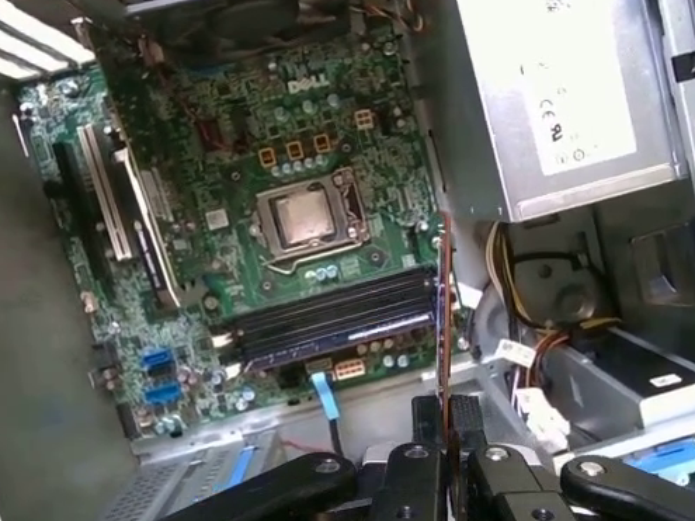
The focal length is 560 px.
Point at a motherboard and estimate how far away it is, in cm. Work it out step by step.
Position in the image: (246, 211)
Endpoints: (65, 248), (426, 153)
Size in pixels = sqrt((426 - 65)^2 + (248 - 153)^2) = 373 px
True size ≈ 24.6 cm
Depth = focal length * true size / size in pixels = 560 * 24.6 / 373 = 36.9 cm
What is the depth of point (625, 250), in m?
0.360
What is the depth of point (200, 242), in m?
0.351
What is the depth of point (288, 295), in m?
0.374
